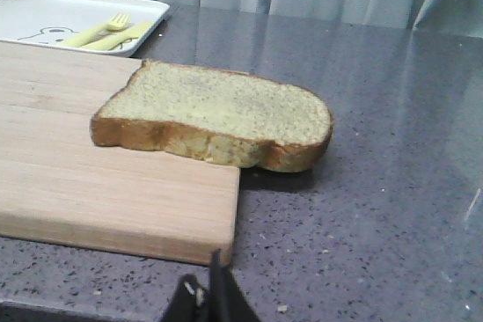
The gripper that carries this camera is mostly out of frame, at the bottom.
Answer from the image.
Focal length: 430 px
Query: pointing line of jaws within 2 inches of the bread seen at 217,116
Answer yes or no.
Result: yes
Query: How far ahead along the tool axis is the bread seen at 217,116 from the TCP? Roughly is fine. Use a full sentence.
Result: The approach depth from the fingertips to the bread seen at 217,116 is about 17 centimetres.
